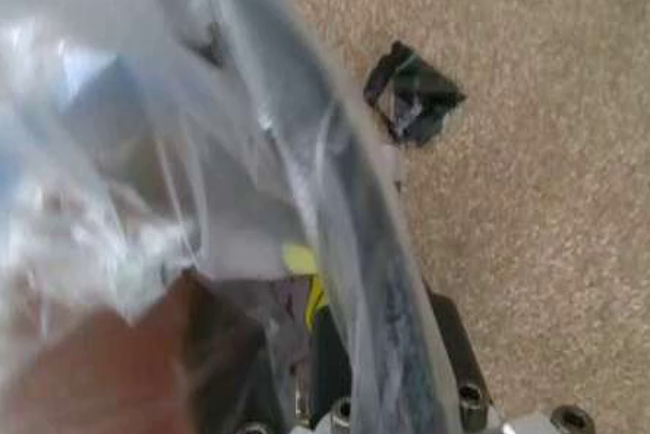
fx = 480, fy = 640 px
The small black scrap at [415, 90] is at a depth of 34 cm.
